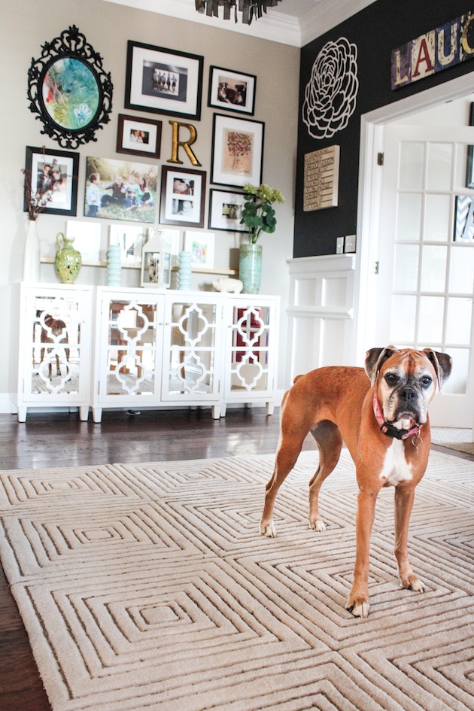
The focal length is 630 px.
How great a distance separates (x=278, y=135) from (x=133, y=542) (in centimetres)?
381

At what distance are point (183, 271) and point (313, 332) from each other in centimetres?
111

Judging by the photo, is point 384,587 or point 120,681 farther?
point 384,587

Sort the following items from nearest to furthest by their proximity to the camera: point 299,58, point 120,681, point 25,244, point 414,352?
point 120,681, point 414,352, point 25,244, point 299,58

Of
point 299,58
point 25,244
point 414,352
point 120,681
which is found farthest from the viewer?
point 299,58

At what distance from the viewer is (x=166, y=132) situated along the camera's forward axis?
4477 mm

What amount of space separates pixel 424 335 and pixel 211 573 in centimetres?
304

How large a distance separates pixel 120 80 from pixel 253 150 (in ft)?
3.54

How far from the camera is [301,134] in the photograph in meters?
4.93

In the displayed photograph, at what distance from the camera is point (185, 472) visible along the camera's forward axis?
2.74 metres

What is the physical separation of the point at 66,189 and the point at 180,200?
0.80 meters

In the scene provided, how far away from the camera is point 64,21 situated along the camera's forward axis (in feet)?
13.5

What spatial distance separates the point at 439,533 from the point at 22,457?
6.08 ft

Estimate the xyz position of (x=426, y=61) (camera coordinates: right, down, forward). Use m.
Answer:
(1.08, -1.67, 3.60)

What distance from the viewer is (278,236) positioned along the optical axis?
4.94 m

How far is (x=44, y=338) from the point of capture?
3.79 m

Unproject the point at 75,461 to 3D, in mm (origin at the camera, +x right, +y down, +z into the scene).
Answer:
(-734, 483, 2881)

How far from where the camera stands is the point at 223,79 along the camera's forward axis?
15.2 feet

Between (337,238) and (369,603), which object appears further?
(337,238)

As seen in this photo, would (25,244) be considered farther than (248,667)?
Yes

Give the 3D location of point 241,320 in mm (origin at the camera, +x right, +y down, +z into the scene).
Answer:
(34, -237, 4344)

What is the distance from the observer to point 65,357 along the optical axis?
12.6ft

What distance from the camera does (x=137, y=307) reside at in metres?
3.99
